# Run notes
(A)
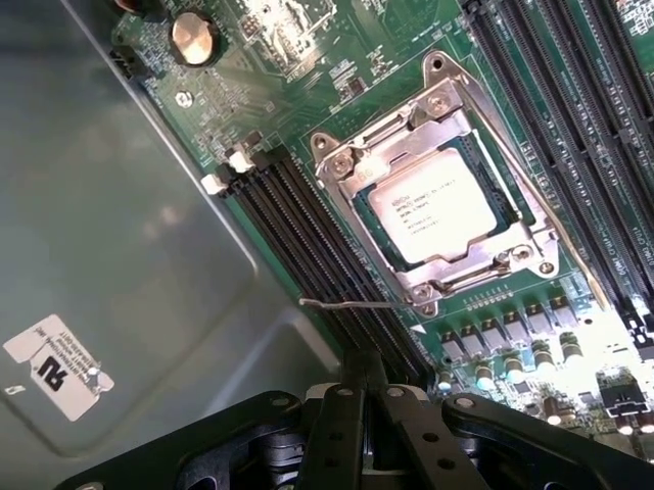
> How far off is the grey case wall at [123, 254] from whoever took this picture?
Roughly 153 millimetres.
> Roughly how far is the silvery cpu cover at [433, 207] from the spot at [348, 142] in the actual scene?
Roughly 44 millimetres.
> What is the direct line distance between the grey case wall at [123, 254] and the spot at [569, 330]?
Roughly 189 millimetres.
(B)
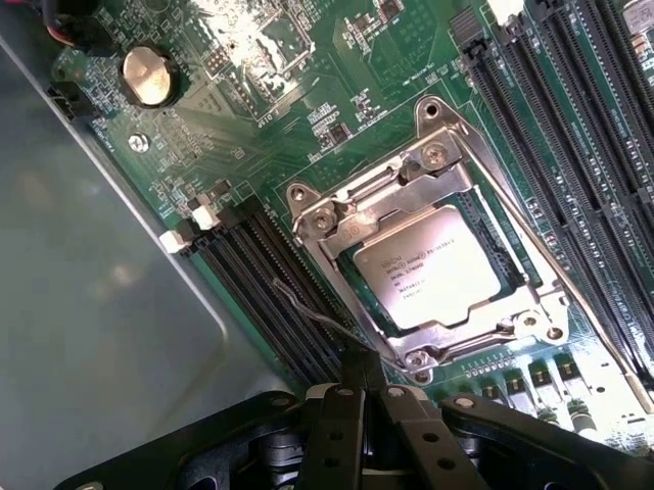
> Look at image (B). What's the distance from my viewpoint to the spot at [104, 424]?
Roughly 124 millimetres.
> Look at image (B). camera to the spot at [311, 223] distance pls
Roughly 151 millimetres.
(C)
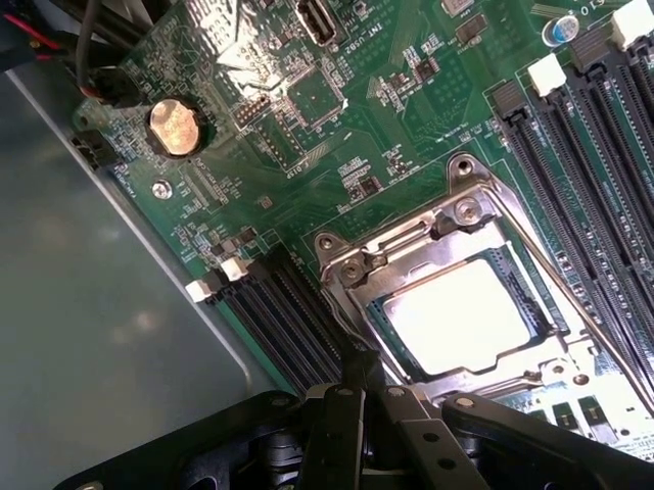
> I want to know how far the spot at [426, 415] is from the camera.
Roughly 96 millimetres.
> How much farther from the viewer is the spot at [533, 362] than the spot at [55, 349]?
Roughly 26 millimetres.
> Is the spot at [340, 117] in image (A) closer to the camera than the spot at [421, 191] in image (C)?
No.
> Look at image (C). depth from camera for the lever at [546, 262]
Roughly 116 millimetres.
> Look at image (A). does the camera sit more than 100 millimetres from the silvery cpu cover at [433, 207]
Yes.
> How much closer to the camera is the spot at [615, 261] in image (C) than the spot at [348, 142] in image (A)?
39 millimetres.
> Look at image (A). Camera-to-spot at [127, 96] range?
Roughly 186 millimetres.
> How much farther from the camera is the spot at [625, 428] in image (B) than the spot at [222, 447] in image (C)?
72 millimetres.
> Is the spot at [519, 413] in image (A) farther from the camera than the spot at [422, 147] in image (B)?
No.
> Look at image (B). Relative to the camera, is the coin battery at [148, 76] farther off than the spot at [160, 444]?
Yes.
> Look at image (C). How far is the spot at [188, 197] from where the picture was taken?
Roughly 160 millimetres.
